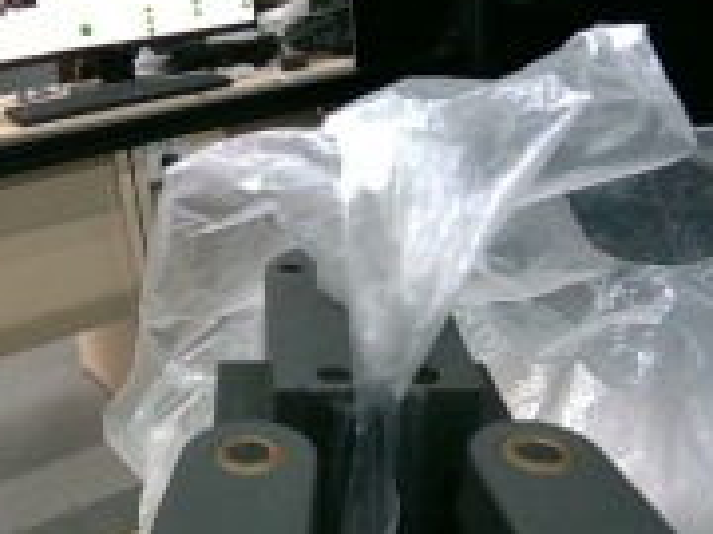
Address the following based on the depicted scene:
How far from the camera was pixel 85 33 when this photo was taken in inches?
69.86

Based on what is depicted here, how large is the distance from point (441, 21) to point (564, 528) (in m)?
1.465

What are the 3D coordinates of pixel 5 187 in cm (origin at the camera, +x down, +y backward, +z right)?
(-14.5, -151.4, -64.1)

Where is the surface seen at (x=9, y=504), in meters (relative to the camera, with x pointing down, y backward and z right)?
(0.498, -1.737, -0.726)

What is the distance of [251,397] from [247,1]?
189.4 cm

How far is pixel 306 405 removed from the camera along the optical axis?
0.273 feet

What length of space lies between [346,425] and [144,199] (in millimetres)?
1665

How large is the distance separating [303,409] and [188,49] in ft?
6.529

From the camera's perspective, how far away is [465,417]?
8.5cm

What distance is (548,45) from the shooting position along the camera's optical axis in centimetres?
135.6

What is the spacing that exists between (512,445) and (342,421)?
0.68 inches

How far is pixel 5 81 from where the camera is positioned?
1.799 m

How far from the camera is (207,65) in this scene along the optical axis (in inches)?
76.54

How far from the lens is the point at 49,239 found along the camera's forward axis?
1599 millimetres

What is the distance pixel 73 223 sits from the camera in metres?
1.620

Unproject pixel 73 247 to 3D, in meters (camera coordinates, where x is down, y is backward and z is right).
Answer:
(-0.039, -1.636, -0.555)

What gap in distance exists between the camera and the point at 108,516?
5.568ft
